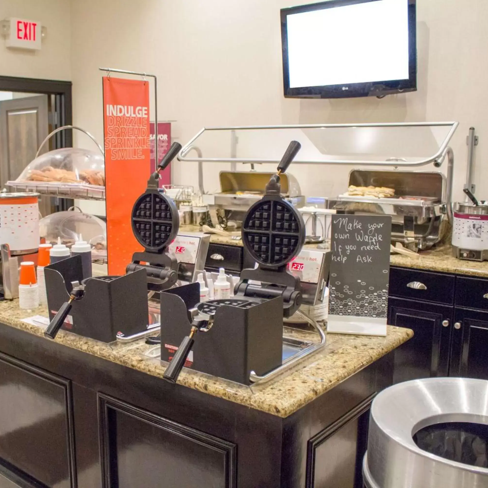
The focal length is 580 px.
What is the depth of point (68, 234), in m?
3.092
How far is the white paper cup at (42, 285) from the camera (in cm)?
222.5
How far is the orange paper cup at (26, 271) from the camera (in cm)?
211.9
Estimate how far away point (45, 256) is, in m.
2.240
